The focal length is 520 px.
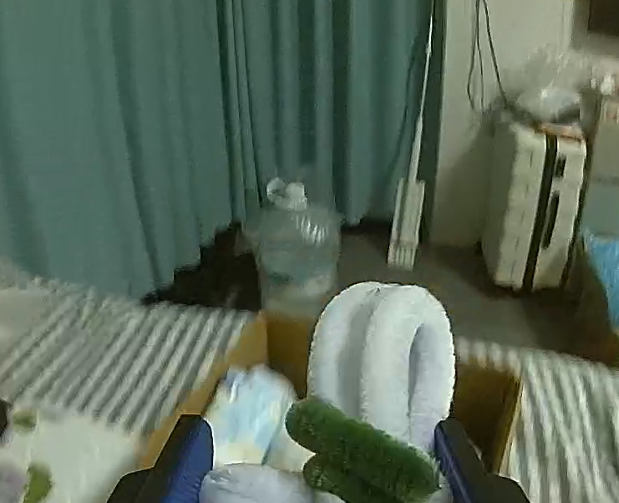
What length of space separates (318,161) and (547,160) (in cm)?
98.9

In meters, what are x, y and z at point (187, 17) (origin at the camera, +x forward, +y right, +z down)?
(1.717, -0.445, -0.863)

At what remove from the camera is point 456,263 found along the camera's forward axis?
2036 mm

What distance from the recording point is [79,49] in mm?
1197

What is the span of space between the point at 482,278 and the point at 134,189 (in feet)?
4.316

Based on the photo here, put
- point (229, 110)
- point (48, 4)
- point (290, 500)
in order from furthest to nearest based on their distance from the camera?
point (229, 110)
point (48, 4)
point (290, 500)

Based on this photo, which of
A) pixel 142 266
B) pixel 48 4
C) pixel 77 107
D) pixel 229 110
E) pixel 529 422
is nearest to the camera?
pixel 529 422

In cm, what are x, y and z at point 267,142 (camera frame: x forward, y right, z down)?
(220.7, -18.1, -47.4)

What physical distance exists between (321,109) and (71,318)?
1677 mm

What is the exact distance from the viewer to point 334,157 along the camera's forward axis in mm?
2197

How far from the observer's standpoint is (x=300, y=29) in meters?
1.982

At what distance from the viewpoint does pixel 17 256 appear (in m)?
1.095

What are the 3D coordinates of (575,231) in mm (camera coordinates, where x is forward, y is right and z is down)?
(1612, 911, -85)

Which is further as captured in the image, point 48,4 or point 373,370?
point 48,4

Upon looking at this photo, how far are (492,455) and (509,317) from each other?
4.924ft

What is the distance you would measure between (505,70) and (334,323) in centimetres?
195.8

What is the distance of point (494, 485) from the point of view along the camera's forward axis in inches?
3.34

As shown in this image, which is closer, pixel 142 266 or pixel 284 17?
pixel 142 266

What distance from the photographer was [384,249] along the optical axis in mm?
2149

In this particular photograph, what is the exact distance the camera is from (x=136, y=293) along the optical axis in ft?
5.289

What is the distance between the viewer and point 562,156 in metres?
1.499

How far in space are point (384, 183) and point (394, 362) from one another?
83.16 inches

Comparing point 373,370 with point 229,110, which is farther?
point 229,110
